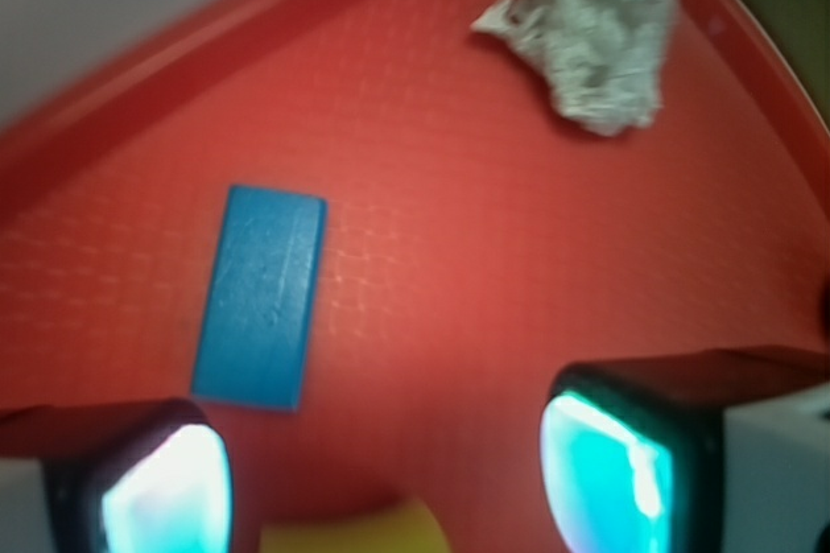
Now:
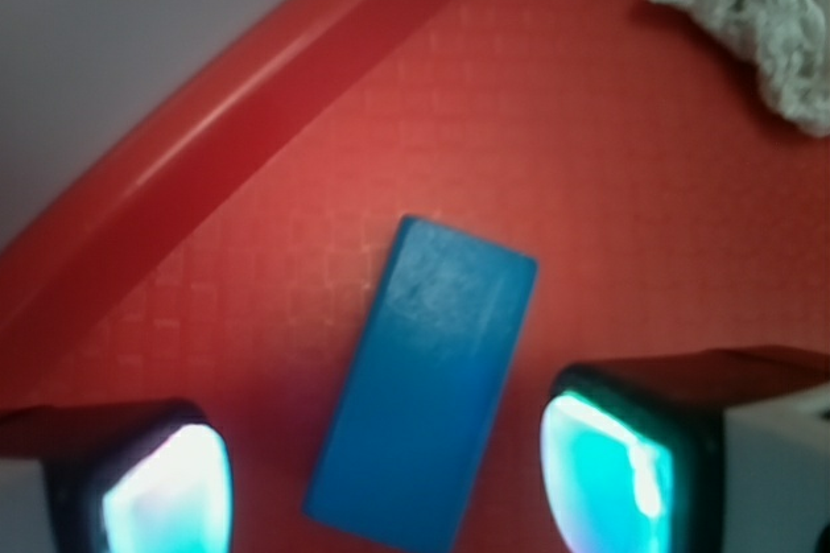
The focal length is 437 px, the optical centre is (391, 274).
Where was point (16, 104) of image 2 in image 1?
[20, 37]
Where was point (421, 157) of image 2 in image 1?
[296, 111]
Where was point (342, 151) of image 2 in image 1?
[241, 98]
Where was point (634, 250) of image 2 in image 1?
[440, 194]
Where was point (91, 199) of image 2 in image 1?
[62, 100]
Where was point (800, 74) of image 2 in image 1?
[584, 84]
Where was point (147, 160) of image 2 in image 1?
[103, 80]
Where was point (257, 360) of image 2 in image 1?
[158, 229]
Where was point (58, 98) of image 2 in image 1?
[51, 37]
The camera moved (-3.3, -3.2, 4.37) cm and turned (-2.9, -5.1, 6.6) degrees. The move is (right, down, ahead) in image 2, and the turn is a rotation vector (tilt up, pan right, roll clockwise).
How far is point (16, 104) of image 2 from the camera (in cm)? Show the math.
Same point in image 1: (20, 37)
Lens distortion: too large to triangulate
Depth by eye ≈ 9.4 cm
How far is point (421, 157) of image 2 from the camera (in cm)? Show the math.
Same point in image 1: (296, 111)
Lens distortion: small
Without the rotation = (296, 111) rotated by (2.9, 5.1, -6.6) degrees = (315, 98)
Disparity in x = 315 − 421 = -106 px
Pixels from centre = 315 − 391 = -76 px
Depth = (focal length × move right − pixels from centre × move ahead) ÷ disparity = (437 × (-3.3) − (-76) × 4.37) ÷ (-106) = (-1442.1 − (-332.12)) ÷ (-106) = -1109.98 ÷ (-106) = 10.5 cm
